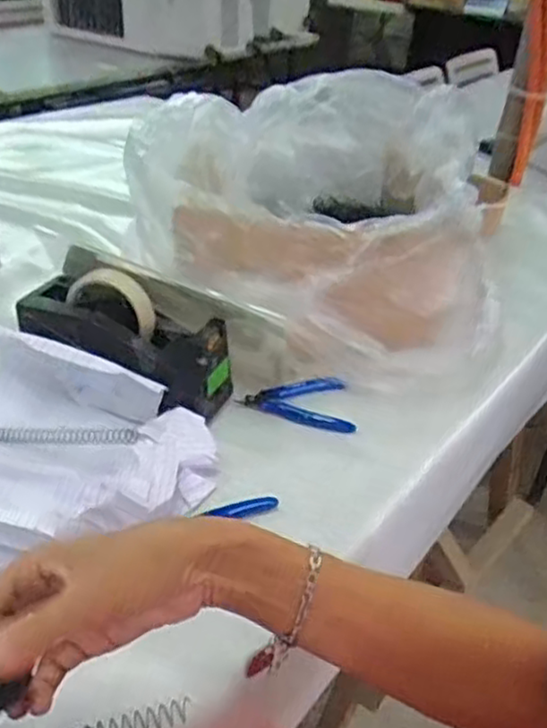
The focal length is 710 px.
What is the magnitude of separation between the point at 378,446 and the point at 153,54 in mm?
2380

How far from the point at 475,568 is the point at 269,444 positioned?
2.944 ft

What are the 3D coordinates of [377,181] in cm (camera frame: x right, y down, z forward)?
(11.8, -20.7, 83.5)

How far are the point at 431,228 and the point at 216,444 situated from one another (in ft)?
0.914

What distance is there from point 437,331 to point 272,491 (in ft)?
0.743

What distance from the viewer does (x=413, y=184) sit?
2.652 ft

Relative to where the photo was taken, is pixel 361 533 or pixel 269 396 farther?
pixel 269 396

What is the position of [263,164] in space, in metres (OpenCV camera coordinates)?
(-0.012, -0.238, 0.873)

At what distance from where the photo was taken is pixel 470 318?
0.690m

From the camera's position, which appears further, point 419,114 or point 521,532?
point 521,532

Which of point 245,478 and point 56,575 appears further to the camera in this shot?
point 245,478

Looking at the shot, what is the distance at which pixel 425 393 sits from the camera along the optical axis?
27.84 inches

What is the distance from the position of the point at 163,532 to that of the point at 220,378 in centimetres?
34.6

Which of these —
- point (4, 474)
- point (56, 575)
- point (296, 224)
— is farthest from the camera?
point (296, 224)

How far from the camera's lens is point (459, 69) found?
79.73 inches

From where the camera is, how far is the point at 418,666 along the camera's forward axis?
371 mm

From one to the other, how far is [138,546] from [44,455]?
0.288m

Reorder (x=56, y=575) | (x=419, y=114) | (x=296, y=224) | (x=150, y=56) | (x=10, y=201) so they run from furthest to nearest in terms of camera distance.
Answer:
(x=150, y=56)
(x=10, y=201)
(x=419, y=114)
(x=296, y=224)
(x=56, y=575)

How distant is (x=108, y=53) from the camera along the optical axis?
270.3 cm

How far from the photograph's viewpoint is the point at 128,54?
2691 millimetres

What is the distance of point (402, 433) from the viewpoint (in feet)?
2.228

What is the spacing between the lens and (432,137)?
835 millimetres

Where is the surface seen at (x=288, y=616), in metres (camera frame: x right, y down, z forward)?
(0.008, 0.134, 0.370)
